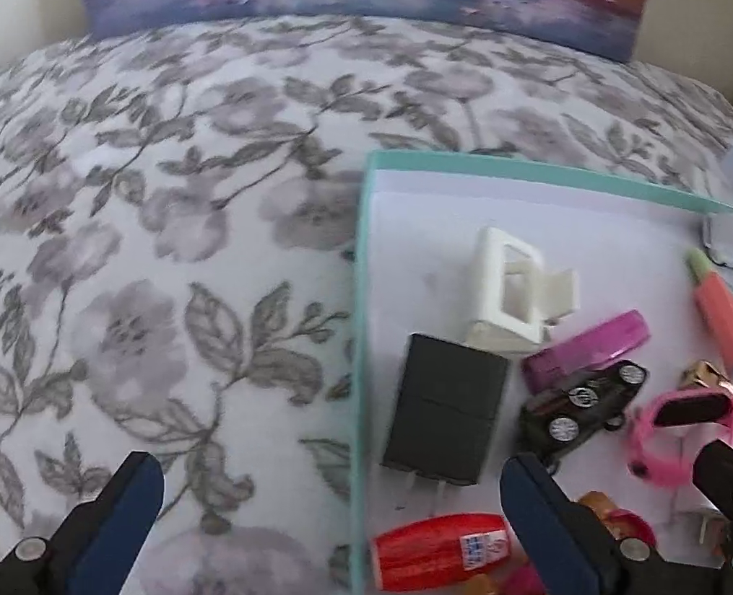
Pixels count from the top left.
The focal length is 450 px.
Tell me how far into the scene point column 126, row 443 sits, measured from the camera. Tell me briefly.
Depth: 17.4 cm.

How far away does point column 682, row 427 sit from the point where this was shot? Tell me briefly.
It's 18.2 cm away.

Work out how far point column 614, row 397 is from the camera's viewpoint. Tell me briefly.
Roughly 16.0 cm.

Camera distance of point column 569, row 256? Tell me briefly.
Its depth is about 23.4 cm.

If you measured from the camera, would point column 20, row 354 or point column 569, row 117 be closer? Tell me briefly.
Point column 20, row 354 is closer to the camera.

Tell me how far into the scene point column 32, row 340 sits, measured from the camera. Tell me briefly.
19.7 cm.

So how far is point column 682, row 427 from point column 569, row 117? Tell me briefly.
Roughly 24.2 cm.

